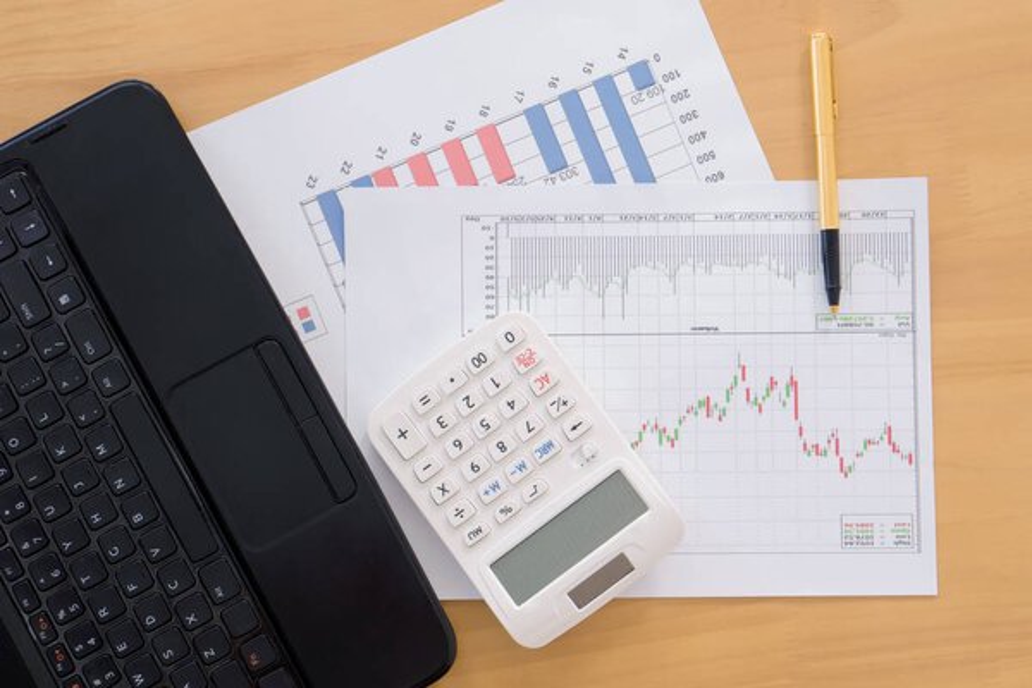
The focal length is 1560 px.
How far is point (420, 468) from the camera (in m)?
0.772
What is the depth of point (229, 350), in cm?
75.7
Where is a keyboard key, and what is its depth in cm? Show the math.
Pixel: (164, 477)
Edges: (122, 398), (205, 556)
Size in the image = √((205 - 122)² + (556 - 398)²) = 178 px
Physical size ≈ 8.5 cm
Distance from the camera = focal length × physical size / size in the image = 1560 × 8.5 / 178 = 74.5 cm
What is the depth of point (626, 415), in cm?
80.2
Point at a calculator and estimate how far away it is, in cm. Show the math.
Pixel: (523, 479)
Edges: (437, 358), (609, 599)
Size in the image = √((609 - 437)² + (599 - 358)²) = 296 px
Physical size ≈ 14.6 cm
Distance from the camera = focal length × physical size / size in the image = 1560 × 14.6 / 296 = 76.9 cm
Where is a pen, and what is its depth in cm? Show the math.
Pixel: (824, 164)
Edges: (817, 33), (835, 312)
Size in the image = √((835 - 817)² + (312 - 33)²) = 280 px
Physical size ≈ 14.1 cm
Distance from the camera = focal length × physical size / size in the image = 1560 × 14.1 / 280 = 78.6 cm
